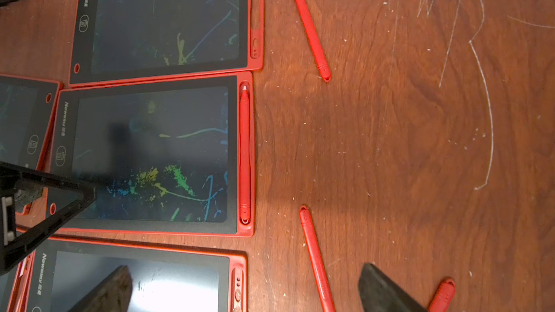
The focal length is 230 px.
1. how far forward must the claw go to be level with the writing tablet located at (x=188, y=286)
6.6 centimetres
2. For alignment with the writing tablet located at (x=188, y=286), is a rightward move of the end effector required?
nope
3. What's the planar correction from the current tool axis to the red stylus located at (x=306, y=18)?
5.3 centimetres right, then 9.5 centimetres up
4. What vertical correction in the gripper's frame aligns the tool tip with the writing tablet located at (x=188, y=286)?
10.0 centimetres down
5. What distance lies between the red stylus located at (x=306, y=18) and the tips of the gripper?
21.4 centimetres
